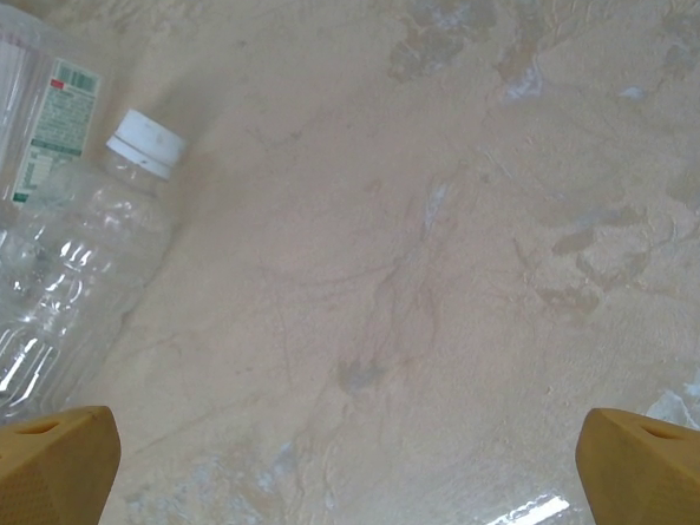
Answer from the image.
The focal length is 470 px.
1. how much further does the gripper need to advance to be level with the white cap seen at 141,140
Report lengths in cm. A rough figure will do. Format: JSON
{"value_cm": 14}
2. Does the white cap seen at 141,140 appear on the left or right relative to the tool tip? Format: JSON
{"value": "left"}
